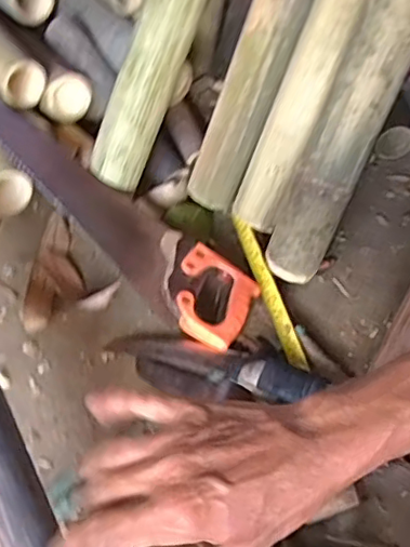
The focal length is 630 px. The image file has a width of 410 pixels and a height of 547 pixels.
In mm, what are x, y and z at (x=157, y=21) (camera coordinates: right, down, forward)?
(-54, -287, 758)

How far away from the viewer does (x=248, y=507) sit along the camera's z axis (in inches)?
13.44

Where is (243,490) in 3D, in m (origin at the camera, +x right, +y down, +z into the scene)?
(0.022, 0.120, 0.342)

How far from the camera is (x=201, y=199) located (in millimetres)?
911

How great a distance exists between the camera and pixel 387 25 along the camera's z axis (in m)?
0.676

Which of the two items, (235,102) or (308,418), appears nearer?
(308,418)

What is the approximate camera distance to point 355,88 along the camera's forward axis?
0.705m

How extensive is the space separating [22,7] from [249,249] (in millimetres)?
543

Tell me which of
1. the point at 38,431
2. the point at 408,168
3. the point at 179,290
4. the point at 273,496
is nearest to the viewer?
the point at 273,496

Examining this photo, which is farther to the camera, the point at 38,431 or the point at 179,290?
the point at 179,290

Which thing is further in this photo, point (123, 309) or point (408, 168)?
point (408, 168)

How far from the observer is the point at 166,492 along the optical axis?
34.2 cm

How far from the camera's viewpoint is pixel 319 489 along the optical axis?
0.347 meters

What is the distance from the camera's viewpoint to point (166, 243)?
2.691ft

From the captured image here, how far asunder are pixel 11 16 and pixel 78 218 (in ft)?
1.436

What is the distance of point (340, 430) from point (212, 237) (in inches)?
22.47

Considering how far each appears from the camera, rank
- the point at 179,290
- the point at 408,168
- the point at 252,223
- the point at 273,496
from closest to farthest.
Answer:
1. the point at 273,496
2. the point at 179,290
3. the point at 252,223
4. the point at 408,168

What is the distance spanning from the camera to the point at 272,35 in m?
0.785

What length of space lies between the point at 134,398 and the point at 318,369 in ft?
1.334

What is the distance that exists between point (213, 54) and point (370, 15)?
449mm

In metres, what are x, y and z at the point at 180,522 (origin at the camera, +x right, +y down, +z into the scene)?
(-0.014, 0.136, 0.336)

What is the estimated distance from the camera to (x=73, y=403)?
72.8 cm

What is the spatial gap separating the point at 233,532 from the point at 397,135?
0.793 metres
